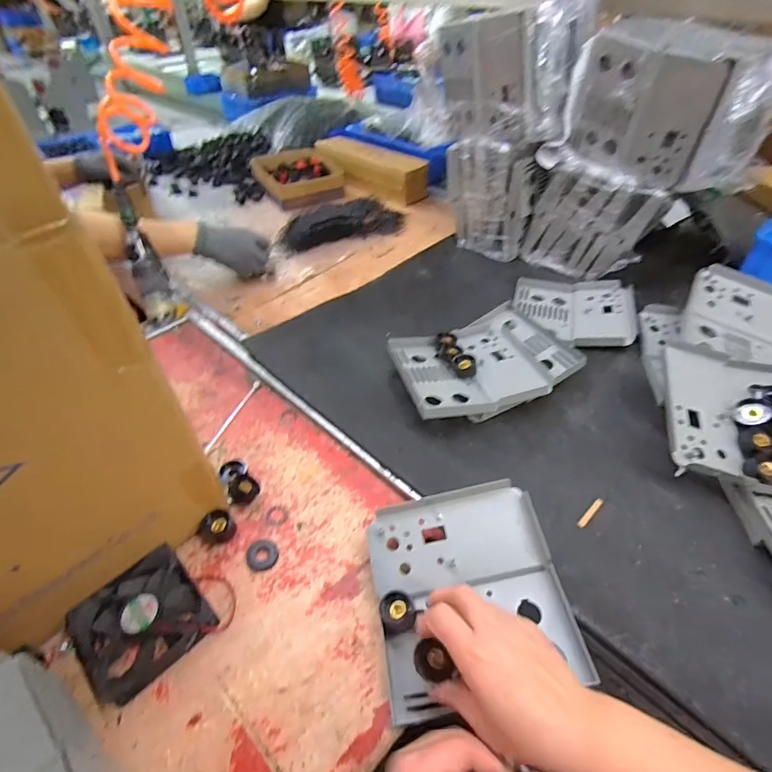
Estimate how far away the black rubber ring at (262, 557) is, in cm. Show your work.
Edge pixels: (245, 556), (279, 556)
Actual span across the view ≈ 3.4 cm
Span in the image = 279 - 245 = 34 px
Focal length ≈ 450 px
Depth = focal length × actual span / span in the image = 450 × 3.4 / 34 = 45.0 cm
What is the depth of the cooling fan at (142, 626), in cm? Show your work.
Edge pixels: (81, 668), (196, 584)
Actual span across the view ≈ 12.4 cm
Span in the image = √((196 - 81)² + (668 - 584)²) = 142 px
Depth = focal length × actual span / span in the image = 450 × 12.4 / 142 = 39.3 cm
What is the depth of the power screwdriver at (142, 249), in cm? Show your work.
Edge pixels: (119, 183), (164, 322)
Actual span across the view ≈ 23.1 cm
Span in the image = √((164 - 119)² + (322 - 183)²) = 146 px
Depth = focal length × actual span / span in the image = 450 × 23.1 / 146 = 71.2 cm
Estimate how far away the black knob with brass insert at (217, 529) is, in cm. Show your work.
Edge pixels: (198, 527), (236, 527)
Actual span across the view ≈ 3.9 cm
Span in the image = 236 - 198 = 38 px
Depth = focal length × actual span / span in the image = 450 × 3.9 / 38 = 46.2 cm
